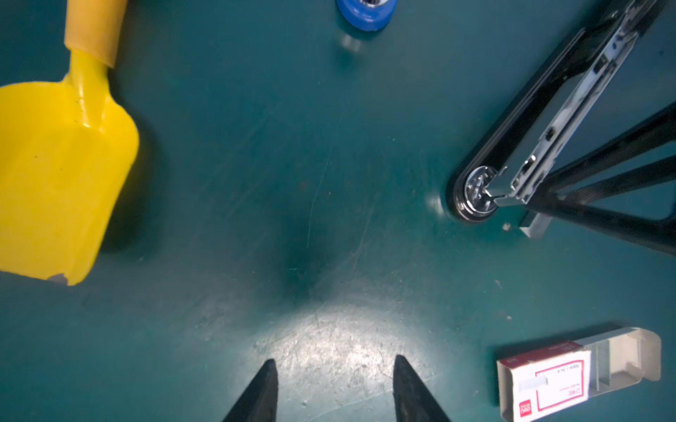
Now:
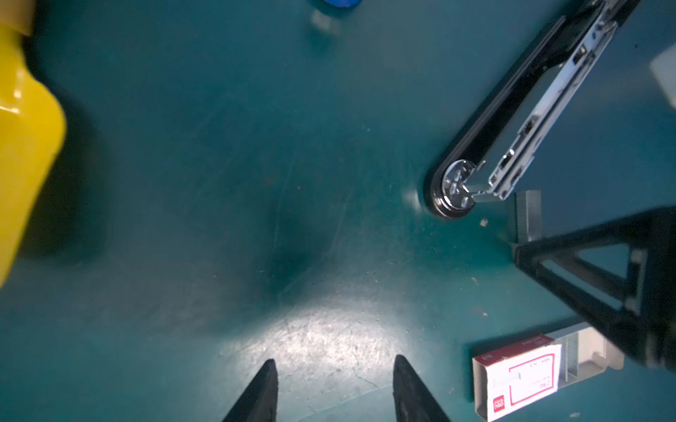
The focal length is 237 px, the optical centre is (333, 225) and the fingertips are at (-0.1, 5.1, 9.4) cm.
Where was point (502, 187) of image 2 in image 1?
[524, 191]
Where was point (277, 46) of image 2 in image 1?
[312, 67]
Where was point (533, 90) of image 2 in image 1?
[554, 99]
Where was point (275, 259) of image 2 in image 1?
[307, 258]
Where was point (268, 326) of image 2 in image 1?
[300, 320]
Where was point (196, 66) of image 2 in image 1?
[242, 87]
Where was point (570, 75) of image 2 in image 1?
[591, 84]
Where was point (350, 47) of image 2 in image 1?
[376, 65]
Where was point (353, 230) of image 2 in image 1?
[379, 232]
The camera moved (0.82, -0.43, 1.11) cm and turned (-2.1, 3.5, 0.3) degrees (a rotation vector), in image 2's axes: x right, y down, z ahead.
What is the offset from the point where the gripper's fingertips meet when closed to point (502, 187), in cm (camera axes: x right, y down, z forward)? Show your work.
In image 1: (524, 191)
Lens distortion: small
With the camera's turn undone = (524, 191) rotated by (2.1, -3.5, -0.3) degrees = (502, 183)
Shift in y = 183 - 187 = -4 px, too small to triangulate
Estimated depth ≈ 13.5 cm
Right of the camera ≈ 9.6 cm
Down from the camera ≈ -2.0 cm
Offset = (right, down, depth) - fingertips = (9.6, -2.0, 13.5) - (-0.1, 5.1, 9.4) = (9.7, -7.1, 4.1) cm
If I closed now, would that point be between the fingertips? no
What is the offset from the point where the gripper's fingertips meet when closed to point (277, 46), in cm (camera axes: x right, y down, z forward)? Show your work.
In image 1: (312, 67)
Lens distortion: small
With the camera's turn undone = (312, 67) rotated by (2.1, -3.5, -0.3) degrees = (296, 53)
Shift in x = 296 - 277 = 19 px
Pixels from centre = 296 - 333 = -37 px
Depth = (focal length · move right - pixels from centre · move ahead) / shift = (237 · 0.82 - (-37) · 1.11) / 19 = (194.34 - (-41.07)) / 19 = 235.41 / 19 = 12.4 cm
Right of the camera ≈ -3.0 cm
Down from the camera ≈ -8.8 cm
Offset = (right, down, depth) - fingertips = (-3.0, -8.8, 12.4) - (-0.1, 5.1, 9.4) = (-2.9, -13.9, 3.0) cm
If I closed now, would that point be between the fingertips? no
